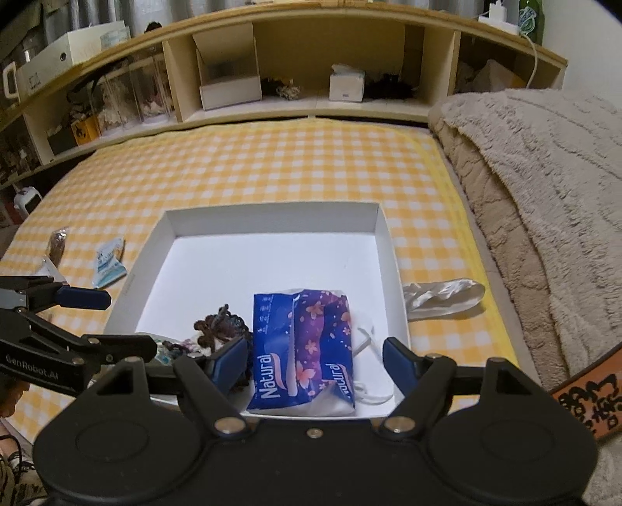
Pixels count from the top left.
- how far between pixel x=274, y=45 and pixel x=178, y=150
Report lengths in mm. Roughly is fine.
- 454mm
- Depth check: which is nearer the camera, pixel x=222, y=32 or pixel x=342, y=223?
- pixel x=342, y=223
- Compare the depth of pixel x=274, y=45 and pixel x=178, y=150; which is closer to the camera?
- pixel x=178, y=150
- What's the depth of pixel x=558, y=270 in this frame? Report lengths in mm. Roughly is fine.
- 248mm
